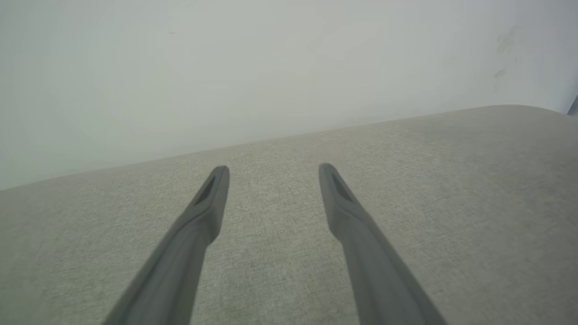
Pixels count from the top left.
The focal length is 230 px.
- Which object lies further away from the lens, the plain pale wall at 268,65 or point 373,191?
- I'd go with the plain pale wall at 268,65.
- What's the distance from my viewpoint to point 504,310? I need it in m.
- Roughly 0.136 meters from the viewpoint.
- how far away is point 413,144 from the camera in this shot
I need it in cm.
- Around 32.1 centimeters.
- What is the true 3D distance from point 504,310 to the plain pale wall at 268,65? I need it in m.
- approx 0.470 meters
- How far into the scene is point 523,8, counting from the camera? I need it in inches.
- Estimated at 21.6 inches.
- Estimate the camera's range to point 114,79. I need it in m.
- I'd say 0.402 meters.
